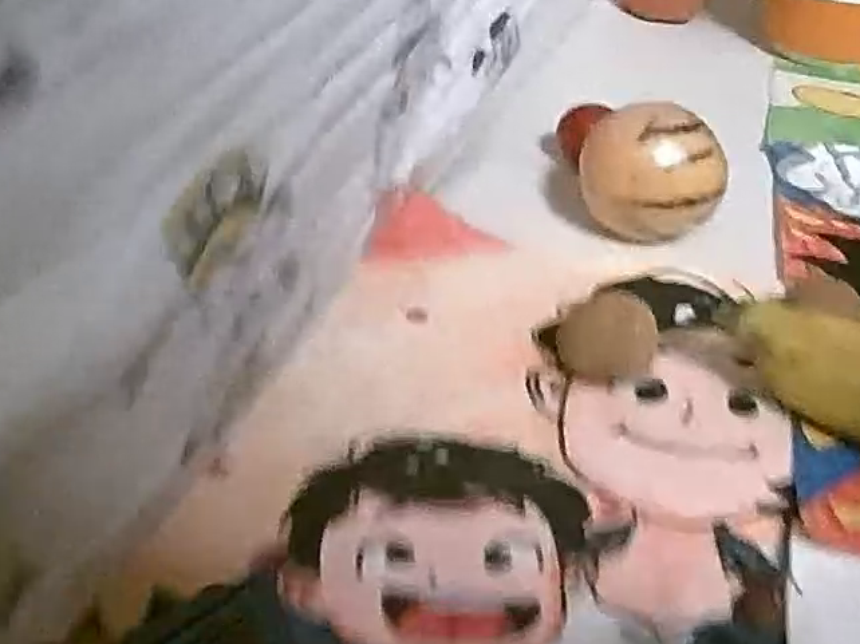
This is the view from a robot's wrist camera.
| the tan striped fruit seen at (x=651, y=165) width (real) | 5.5 cm. |
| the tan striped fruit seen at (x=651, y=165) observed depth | 35.0 cm. |
